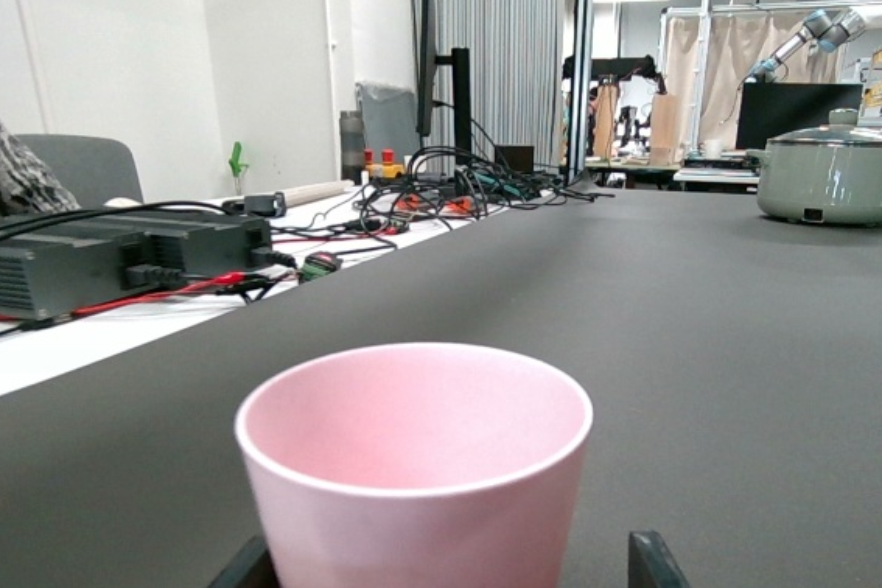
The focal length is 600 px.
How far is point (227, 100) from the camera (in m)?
2.656
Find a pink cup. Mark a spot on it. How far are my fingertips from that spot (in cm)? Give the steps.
Where the fingertips would meet: pixel (460, 574), depth ≈ 16.4 cm
Pink cup: pixel (416, 465), depth ≈ 16.8 cm
Ahead = object depth - fingertip depth = 16.8 - 16.4 = 0.4 cm
Right of the fingertips ≈ -1.3 cm
Down from the fingertips ≈ -2.9 cm
Total distance = sqrt(ahead^2 + right^2 + down^2) = sqrt(0.4^2 + (-1.3)^2 + (-2.9)^2) = 3.2 cm
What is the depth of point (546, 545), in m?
0.120
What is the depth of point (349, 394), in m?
0.159
